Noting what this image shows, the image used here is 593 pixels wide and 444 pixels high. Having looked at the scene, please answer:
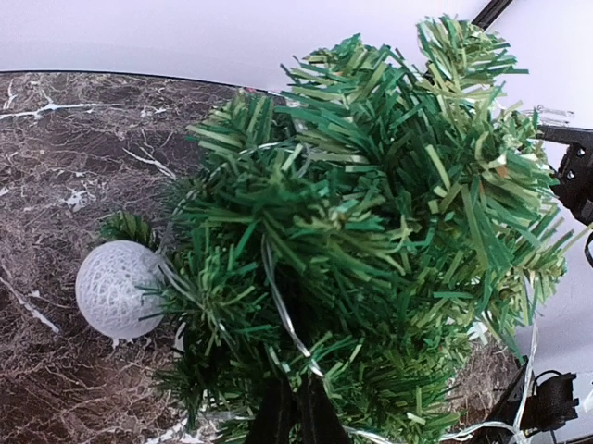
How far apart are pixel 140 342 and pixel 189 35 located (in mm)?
461

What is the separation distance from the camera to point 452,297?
8.7 centimetres

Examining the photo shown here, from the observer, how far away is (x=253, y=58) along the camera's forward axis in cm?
53.6

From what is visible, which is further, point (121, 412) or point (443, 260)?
point (121, 412)

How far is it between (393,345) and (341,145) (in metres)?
0.066

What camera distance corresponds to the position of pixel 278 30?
0.498 metres

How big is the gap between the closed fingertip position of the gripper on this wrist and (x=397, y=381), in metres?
0.037

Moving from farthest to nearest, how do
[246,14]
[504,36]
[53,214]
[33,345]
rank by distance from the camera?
[504,36] → [246,14] → [53,214] → [33,345]

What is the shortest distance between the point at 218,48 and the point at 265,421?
22.15 inches

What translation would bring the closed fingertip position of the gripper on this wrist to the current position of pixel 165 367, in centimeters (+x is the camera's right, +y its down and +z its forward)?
(-11.3, 7.5, 15.7)

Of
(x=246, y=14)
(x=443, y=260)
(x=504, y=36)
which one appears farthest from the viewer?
(x=504, y=36)

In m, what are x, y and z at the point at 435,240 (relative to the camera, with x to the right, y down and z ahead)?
(0.043, 0.005, 0.087)

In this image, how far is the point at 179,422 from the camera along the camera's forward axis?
0.227m

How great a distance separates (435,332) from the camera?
0.095 meters

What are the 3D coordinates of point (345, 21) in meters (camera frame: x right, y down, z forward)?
(0.109, -0.390, 0.524)

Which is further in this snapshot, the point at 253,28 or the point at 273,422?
the point at 253,28

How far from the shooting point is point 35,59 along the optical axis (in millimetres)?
342

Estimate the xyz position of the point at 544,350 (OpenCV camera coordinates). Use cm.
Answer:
(59.2, 29.4, 52.8)

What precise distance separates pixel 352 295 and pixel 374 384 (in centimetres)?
3.7

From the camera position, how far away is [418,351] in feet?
0.318

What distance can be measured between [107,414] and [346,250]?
0.251 metres

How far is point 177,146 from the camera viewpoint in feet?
1.301

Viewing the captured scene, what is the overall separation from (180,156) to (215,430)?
1.048 ft

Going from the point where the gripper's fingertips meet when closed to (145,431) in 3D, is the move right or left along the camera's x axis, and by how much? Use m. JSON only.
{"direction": "left", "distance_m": 0.122}

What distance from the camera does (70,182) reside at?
11.48 inches

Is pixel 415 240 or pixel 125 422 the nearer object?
pixel 415 240

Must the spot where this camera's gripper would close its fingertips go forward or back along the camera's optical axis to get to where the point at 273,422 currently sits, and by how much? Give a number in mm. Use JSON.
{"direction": "back", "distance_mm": 26}
